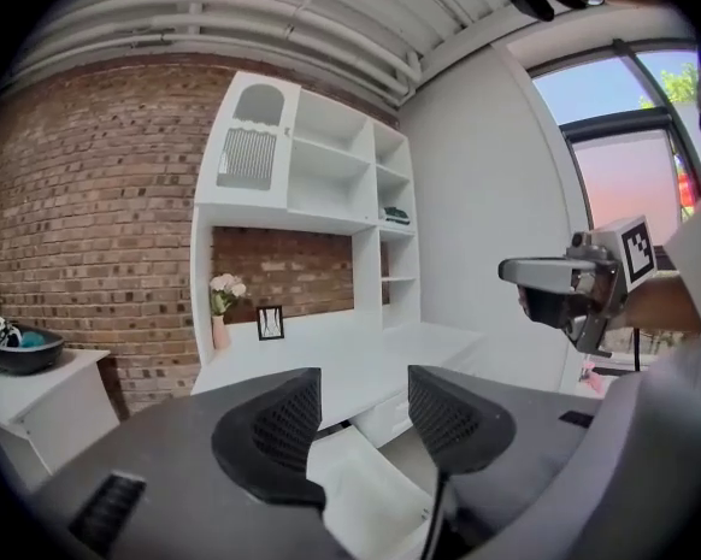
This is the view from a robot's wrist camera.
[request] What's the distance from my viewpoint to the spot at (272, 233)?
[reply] 881 mm.
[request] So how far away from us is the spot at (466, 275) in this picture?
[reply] 1019 mm.
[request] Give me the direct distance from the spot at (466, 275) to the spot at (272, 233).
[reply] 1160 mm.
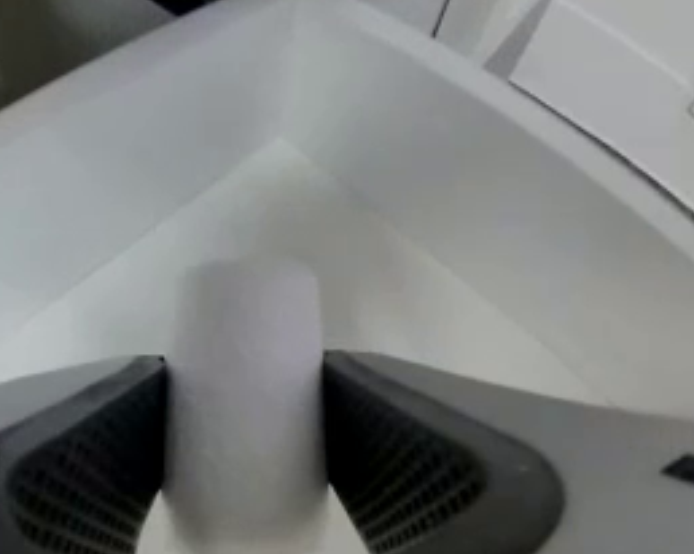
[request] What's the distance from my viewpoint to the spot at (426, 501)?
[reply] 86 mm.
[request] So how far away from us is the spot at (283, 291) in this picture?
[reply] 112 mm.
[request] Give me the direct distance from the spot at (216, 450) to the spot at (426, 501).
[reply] 52 mm.
